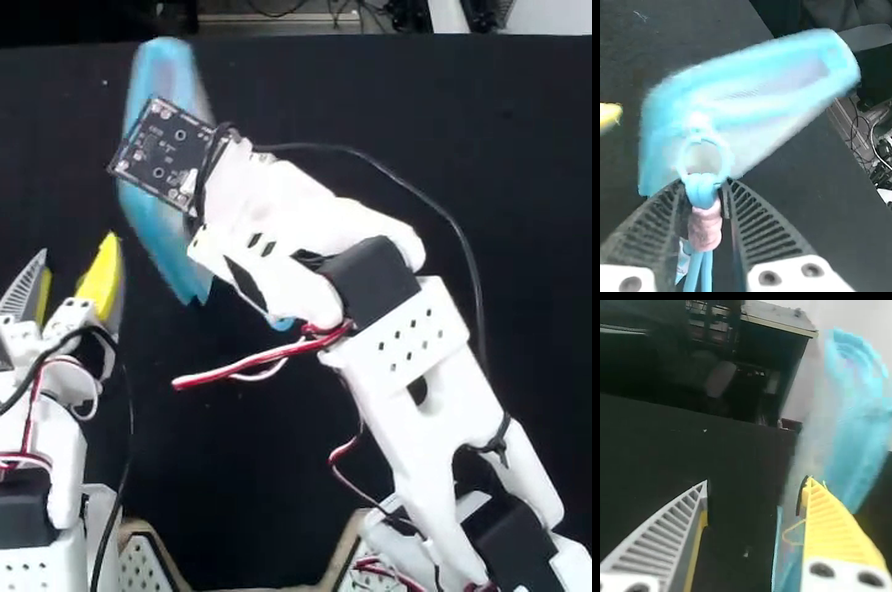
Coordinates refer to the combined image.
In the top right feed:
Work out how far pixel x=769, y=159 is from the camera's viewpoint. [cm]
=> 39.1 centimetres.
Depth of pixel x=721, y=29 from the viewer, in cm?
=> 43.0 centimetres.
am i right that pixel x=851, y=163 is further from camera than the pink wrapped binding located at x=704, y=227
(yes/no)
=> Yes.
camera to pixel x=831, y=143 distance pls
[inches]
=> 18.0 inches.
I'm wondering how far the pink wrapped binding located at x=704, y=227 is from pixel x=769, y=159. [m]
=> 0.270 metres.
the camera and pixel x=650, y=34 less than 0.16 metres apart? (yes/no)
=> No.
